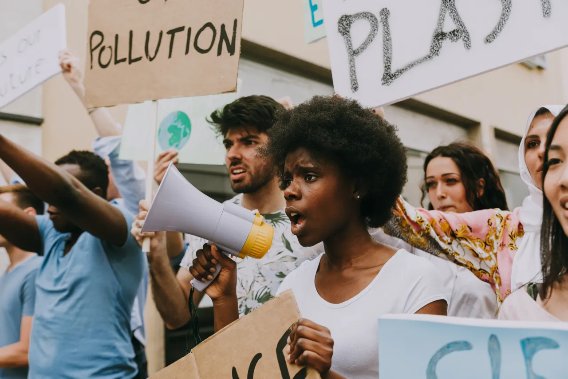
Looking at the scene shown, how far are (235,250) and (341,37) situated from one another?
81 centimetres

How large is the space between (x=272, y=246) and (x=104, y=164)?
1.05m

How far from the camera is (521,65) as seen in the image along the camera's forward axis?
24.4 feet

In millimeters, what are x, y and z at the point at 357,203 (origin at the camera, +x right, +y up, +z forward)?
(203, -39, 1542)

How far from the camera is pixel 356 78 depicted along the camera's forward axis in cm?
173

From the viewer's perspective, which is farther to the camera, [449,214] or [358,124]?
[449,214]

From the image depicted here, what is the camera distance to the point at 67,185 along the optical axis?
6.53 ft

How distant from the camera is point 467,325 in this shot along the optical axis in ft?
3.01

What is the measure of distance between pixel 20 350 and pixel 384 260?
5.56ft

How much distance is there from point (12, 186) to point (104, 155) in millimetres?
593

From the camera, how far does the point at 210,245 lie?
1.47 m

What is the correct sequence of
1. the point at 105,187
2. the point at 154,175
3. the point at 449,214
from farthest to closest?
the point at 105,187, the point at 154,175, the point at 449,214

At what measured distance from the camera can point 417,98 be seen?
229 inches

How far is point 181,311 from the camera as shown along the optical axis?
2066 millimetres

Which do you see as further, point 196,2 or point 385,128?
point 196,2

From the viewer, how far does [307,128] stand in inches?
59.2

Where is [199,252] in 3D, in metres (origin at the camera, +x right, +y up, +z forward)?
(-0.22, -0.17, 1.49)

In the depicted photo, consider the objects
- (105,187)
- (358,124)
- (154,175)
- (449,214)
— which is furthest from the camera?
(105,187)

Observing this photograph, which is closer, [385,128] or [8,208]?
[385,128]

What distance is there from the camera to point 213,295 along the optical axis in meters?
1.50

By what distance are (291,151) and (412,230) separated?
0.53 meters

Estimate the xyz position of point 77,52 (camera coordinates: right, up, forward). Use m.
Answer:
(-1.32, 0.88, 3.58)

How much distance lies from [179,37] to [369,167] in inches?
32.8
